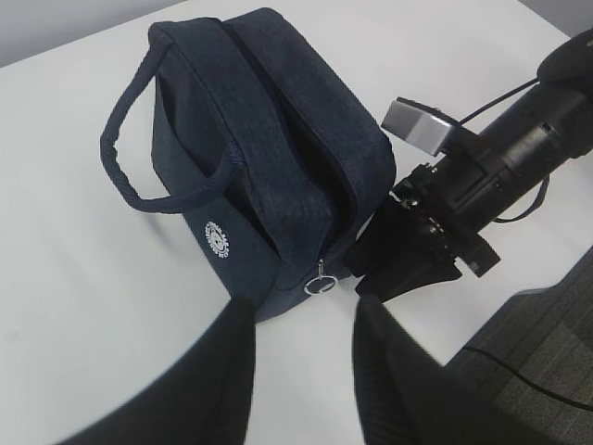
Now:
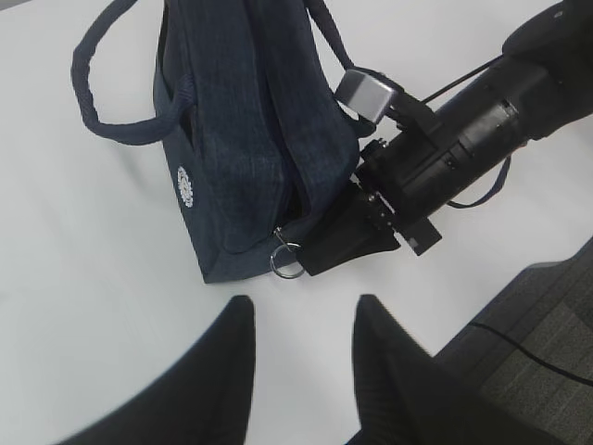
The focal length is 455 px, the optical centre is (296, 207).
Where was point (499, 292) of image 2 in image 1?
[491, 319]
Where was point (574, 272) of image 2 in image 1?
[571, 292]
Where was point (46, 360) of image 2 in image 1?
[61, 395]
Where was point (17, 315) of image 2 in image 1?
[32, 353]
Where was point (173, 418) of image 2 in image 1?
on the gripper
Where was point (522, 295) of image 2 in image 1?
[521, 317]
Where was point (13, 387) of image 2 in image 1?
[29, 422]
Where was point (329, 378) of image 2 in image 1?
[330, 407]
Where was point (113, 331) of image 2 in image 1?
[123, 366]
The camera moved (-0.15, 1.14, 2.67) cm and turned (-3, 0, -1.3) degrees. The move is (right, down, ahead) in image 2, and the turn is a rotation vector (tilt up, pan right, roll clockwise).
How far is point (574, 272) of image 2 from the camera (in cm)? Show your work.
Same point in image 1: (571, 292)
Lens distortion: small
Corrected for the turn = (571, 292) rotated by (3, 0, 1.3) degrees = (567, 274)
Disparity in x = 567 − 574 = -7 px, too small to triangulate
Depth ≈ 138.6 cm
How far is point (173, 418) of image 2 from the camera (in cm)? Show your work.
Same point in image 1: it moves with the camera, so can't triangulate
Depth ≈ 6.8 cm
